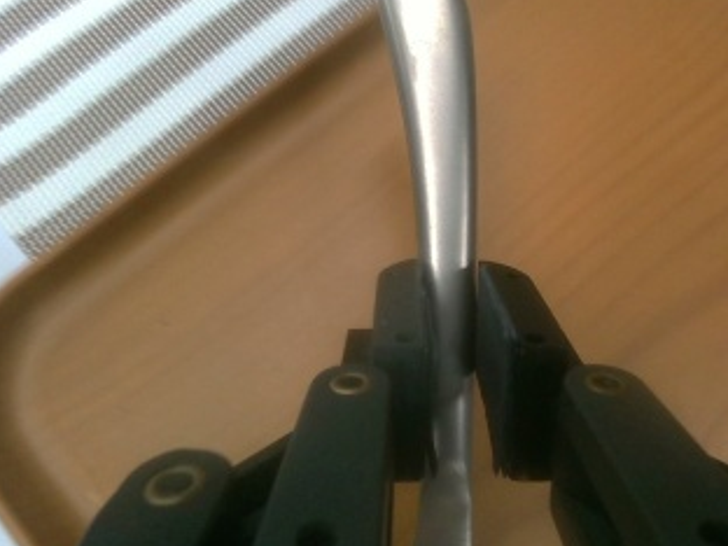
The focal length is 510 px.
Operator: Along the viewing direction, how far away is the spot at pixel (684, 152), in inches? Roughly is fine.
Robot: 6 in
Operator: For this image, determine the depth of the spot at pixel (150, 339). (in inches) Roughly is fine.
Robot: 6 in
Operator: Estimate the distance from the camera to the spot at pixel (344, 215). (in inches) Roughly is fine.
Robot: 6 in
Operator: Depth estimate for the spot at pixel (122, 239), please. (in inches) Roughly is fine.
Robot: 6 in
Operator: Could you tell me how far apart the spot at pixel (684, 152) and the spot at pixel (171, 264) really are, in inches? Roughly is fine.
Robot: 6 in
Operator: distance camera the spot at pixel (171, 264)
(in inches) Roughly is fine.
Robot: 6 in
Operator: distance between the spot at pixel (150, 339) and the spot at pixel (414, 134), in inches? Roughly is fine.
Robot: 4 in
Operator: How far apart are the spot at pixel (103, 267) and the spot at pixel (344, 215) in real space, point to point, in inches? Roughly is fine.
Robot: 3 in
